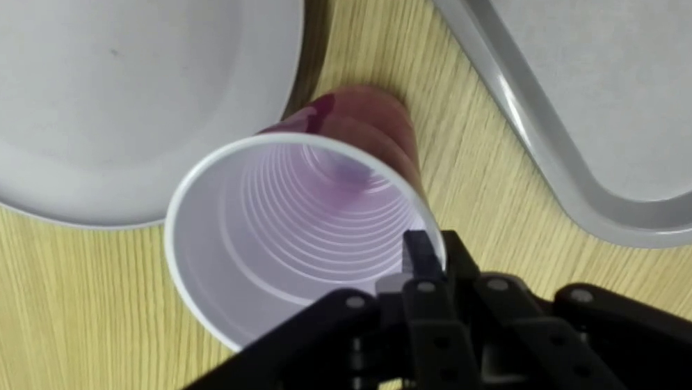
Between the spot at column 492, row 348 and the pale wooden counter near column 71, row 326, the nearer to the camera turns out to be the spot at column 492, row 348.
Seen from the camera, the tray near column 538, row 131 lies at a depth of twenty-five centimetres.
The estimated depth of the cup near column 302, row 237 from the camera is twenty centimetres.
